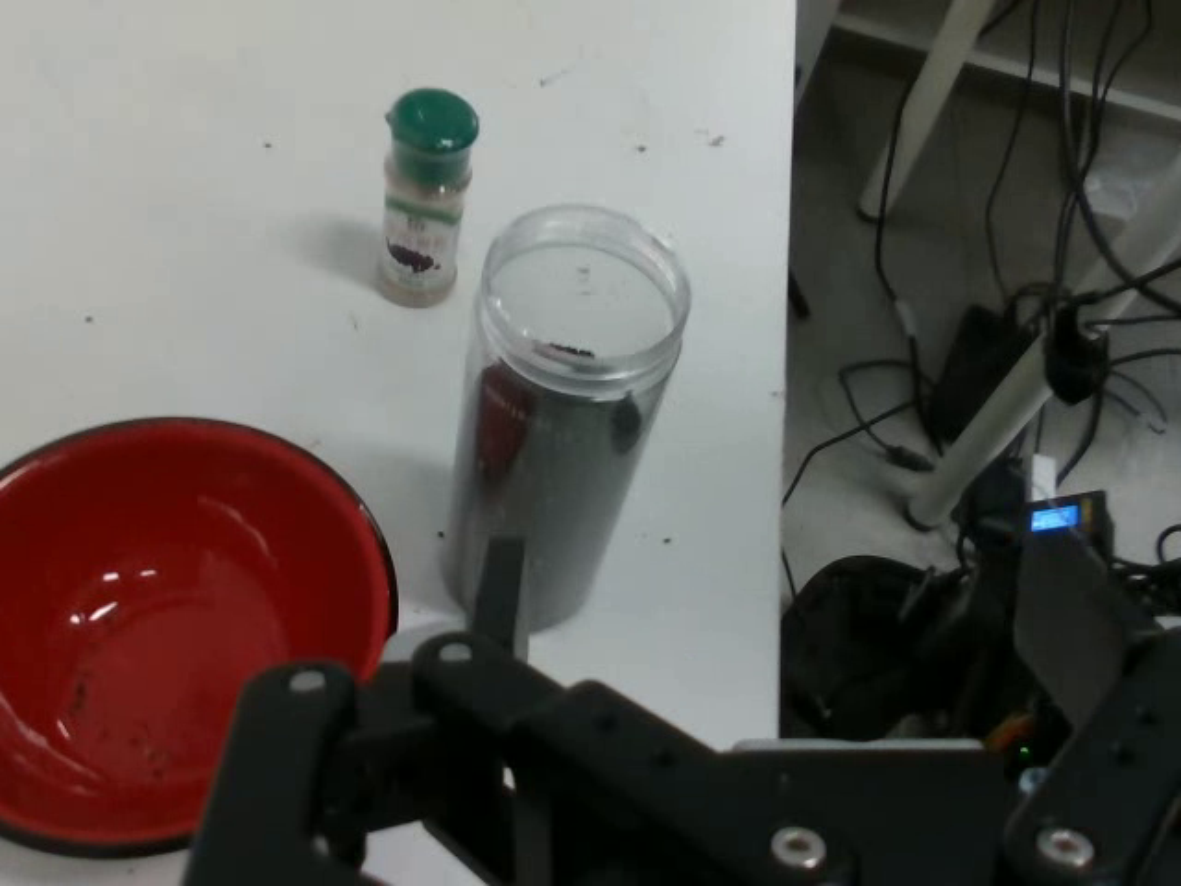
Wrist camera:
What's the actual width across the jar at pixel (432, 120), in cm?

3.3

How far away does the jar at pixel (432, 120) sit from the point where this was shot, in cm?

45.9

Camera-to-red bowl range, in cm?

42.4

